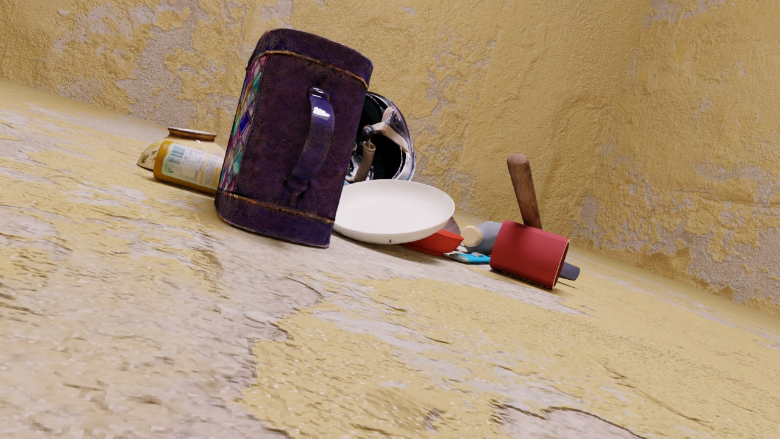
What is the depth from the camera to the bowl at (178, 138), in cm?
85.3
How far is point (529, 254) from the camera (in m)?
0.82
